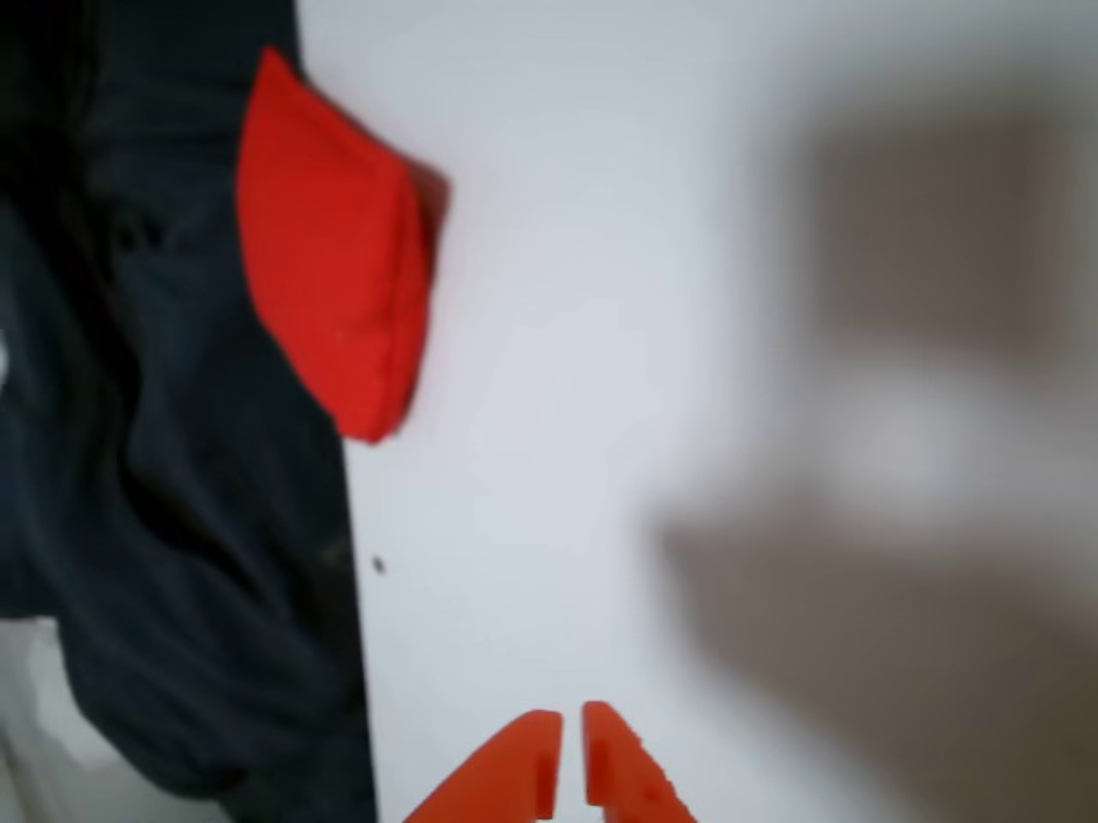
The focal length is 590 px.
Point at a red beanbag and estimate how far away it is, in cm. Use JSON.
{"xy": [333, 239], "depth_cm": 17.6}
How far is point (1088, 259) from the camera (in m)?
0.08
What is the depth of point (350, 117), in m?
0.18
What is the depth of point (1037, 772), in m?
0.10
